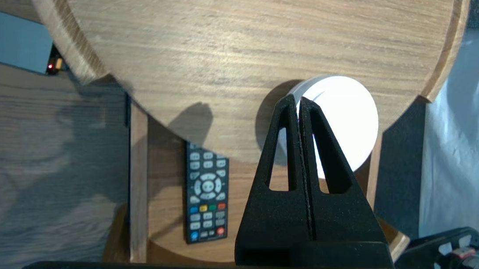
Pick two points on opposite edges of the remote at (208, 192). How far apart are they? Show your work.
Physical span ≈ 4.7 cm
Opposite edges: (186, 192), (227, 193)
Span in pixels = √((227 − 186)² + (193 − 192)²) = 41 px
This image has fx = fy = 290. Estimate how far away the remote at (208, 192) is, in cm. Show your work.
Depth = focal length × physical span / span in pixels = 290 × 4.7 / 41 = 33.2 cm
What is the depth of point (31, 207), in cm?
68.9
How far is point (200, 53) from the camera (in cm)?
22.6
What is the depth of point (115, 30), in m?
0.204
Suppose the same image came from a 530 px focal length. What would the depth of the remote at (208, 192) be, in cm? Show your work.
Depth = focal length × physical span / span in pixels = 530 × 4.7 / 41 = 60.8 cm
